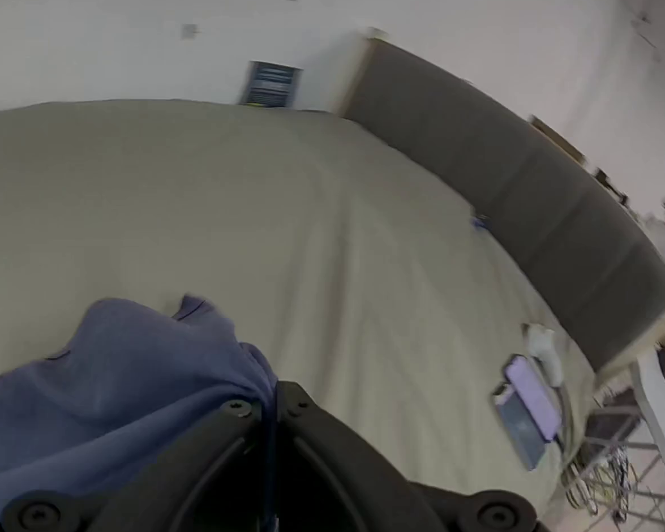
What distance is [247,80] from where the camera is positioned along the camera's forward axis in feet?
2.84

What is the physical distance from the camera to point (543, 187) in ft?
2.01

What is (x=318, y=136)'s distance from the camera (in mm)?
833

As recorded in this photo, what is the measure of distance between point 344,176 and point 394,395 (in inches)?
19.07

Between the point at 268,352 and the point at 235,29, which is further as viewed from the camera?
the point at 235,29

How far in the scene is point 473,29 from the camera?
1.07 meters

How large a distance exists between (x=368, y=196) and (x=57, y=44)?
0.82 metres

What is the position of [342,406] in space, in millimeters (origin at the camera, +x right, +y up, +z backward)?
(15, -154, -336)

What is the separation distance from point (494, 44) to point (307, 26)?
831 millimetres

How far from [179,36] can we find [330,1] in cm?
51.7

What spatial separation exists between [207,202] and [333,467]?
47.5 centimetres

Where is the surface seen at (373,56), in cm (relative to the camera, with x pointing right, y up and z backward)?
(15.1, 62.0, -83.5)

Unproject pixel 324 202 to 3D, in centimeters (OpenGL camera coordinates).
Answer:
(-1.4, 11.9, -59.9)

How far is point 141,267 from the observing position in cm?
33.9

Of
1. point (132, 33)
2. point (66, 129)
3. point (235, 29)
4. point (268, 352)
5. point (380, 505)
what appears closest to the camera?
point (380, 505)

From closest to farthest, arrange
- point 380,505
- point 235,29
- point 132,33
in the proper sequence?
1. point 380,505
2. point 132,33
3. point 235,29

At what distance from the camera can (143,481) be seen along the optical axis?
0.05 m

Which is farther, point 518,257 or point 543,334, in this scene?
point 518,257

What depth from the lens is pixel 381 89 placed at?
846 mm

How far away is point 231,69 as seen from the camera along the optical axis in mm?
806

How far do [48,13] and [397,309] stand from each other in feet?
3.12

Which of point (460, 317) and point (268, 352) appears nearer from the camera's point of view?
point (268, 352)

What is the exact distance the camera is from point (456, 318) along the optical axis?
0.52 meters
